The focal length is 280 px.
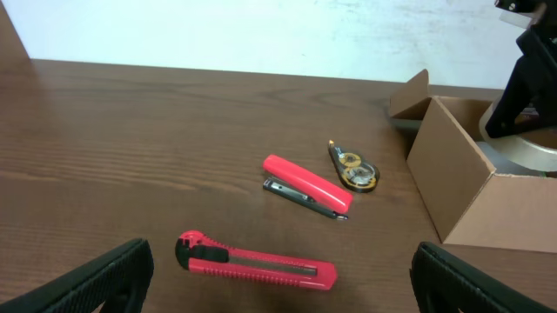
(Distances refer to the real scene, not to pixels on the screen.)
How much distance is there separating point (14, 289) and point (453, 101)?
463mm

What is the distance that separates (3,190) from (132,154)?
0.133 m

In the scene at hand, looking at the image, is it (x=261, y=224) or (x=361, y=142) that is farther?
(x=361, y=142)

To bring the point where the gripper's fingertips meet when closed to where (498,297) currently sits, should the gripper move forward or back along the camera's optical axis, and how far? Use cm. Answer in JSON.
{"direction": "back", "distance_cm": 3.4}

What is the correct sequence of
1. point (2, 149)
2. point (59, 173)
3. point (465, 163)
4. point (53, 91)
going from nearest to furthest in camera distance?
point (465, 163) → point (59, 173) → point (2, 149) → point (53, 91)

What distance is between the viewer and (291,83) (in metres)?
0.562

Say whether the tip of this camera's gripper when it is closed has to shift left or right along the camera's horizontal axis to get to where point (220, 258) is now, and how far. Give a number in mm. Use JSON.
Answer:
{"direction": "left", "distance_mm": 52}

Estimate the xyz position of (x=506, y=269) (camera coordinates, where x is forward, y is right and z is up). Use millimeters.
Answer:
(266, 215, -107)

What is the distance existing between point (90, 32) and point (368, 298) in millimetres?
665

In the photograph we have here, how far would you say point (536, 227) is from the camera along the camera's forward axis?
0.260 metres

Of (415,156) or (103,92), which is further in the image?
(103,92)

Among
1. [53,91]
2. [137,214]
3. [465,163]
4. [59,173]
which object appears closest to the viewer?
[465,163]

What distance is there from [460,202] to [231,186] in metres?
0.237

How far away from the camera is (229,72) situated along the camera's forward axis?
59.2 centimetres

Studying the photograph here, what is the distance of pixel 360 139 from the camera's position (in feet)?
1.388

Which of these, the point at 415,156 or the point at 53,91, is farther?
the point at 53,91

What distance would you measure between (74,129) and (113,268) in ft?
1.376

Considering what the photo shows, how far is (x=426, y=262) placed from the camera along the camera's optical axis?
0.287ft

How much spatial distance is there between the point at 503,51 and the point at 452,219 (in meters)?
0.473

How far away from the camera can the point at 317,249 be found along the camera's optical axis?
273 mm

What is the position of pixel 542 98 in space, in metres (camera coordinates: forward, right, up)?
(0.204, 0.191, 0.043)

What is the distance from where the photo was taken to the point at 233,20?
1.749 ft

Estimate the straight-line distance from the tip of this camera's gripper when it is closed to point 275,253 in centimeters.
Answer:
18.1

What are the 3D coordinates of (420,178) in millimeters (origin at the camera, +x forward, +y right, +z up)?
(342, 170, -26)

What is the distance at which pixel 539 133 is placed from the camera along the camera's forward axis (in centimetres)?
25.3

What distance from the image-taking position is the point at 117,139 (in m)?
0.391

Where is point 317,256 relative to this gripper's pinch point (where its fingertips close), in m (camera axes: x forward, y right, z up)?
(0.172, 0.035, -0.061)
